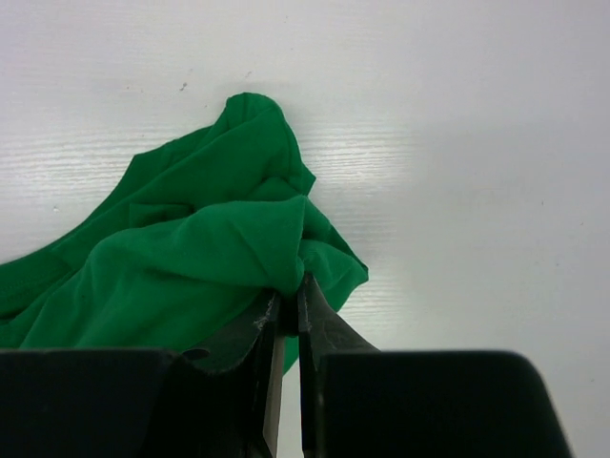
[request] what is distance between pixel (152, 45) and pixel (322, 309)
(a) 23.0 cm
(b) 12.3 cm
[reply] (a) 23.0 cm
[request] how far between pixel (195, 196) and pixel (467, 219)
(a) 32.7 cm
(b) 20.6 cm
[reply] (b) 20.6 cm
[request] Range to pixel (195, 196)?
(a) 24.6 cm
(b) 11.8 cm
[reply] (a) 24.6 cm
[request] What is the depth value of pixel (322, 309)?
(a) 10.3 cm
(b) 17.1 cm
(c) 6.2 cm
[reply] (a) 10.3 cm
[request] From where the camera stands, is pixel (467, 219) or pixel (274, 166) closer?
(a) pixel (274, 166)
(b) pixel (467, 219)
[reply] (a) pixel (274, 166)
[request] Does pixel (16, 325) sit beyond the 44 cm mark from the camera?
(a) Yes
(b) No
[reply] (b) No
